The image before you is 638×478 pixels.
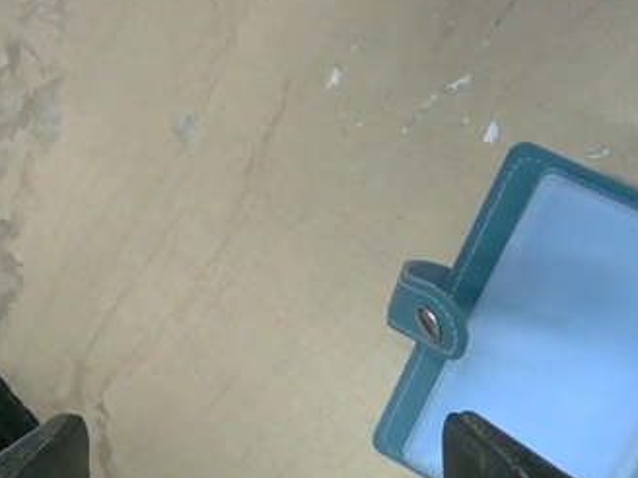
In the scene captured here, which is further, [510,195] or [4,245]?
[4,245]

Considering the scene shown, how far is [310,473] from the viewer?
31.8cm

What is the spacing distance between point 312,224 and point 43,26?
220 millimetres

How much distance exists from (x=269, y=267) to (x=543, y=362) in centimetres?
12.9

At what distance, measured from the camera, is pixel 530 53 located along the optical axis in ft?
0.91

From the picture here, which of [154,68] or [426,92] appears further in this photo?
[154,68]

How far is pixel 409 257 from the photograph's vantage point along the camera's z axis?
29.8cm

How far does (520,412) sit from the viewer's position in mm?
252

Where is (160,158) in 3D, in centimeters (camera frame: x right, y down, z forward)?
(-7.3, -3.6, 38.9)

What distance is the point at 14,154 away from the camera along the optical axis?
46.9 centimetres

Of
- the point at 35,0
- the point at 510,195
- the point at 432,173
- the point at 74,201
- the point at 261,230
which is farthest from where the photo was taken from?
the point at 35,0

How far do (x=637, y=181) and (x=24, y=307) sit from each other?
1.077 feet

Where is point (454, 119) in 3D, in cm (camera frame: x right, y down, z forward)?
(4.4, -3.9, 29.2)

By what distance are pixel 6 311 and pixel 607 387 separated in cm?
34.3

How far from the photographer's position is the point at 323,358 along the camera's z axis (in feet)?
1.05

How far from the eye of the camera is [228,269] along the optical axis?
1.163 feet

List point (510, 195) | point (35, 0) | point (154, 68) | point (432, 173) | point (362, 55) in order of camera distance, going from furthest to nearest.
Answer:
point (35, 0), point (154, 68), point (362, 55), point (432, 173), point (510, 195)

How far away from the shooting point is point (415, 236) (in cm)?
29.8

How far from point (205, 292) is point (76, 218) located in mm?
103

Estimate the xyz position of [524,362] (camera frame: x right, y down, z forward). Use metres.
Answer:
(0.060, 0.037, 0.249)

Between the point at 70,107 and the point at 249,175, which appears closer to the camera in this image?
the point at 249,175

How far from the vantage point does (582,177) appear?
0.23 m

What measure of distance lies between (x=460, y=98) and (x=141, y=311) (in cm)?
18.2
